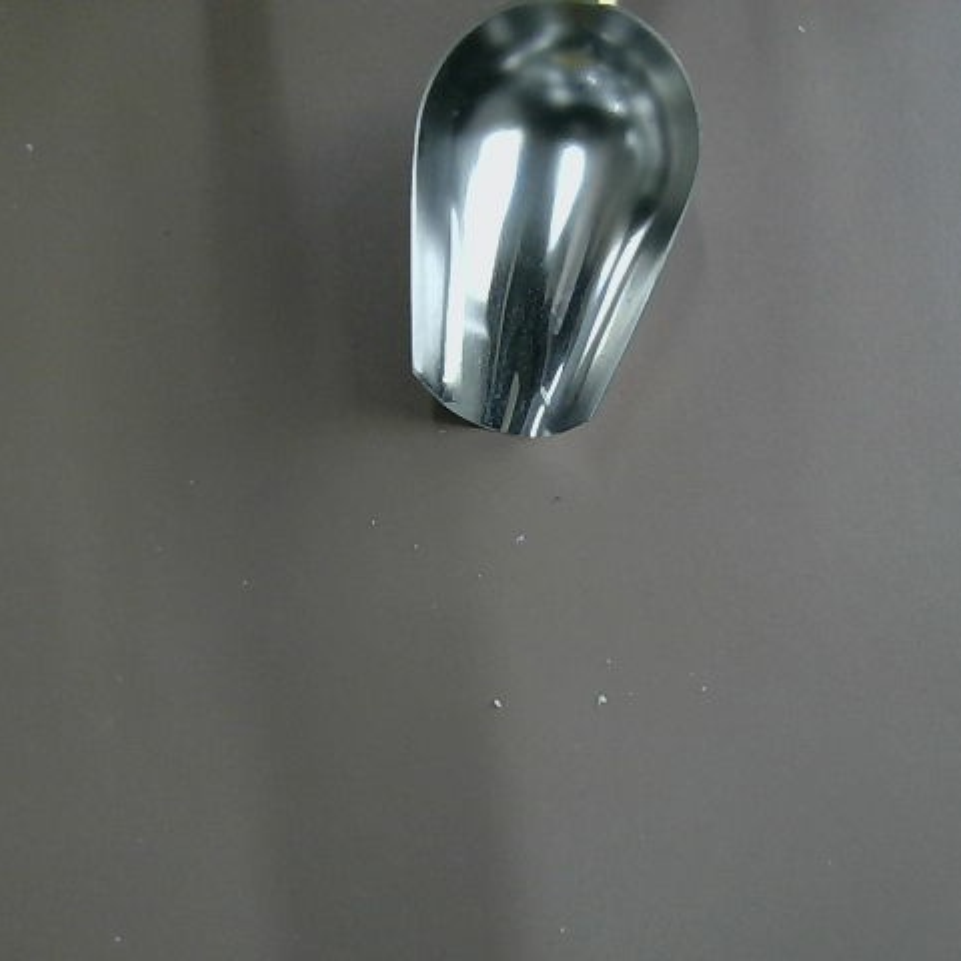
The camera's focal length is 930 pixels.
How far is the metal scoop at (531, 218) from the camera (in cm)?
31.9
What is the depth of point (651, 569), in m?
0.345
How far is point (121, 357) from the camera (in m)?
0.355
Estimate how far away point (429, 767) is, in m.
0.347
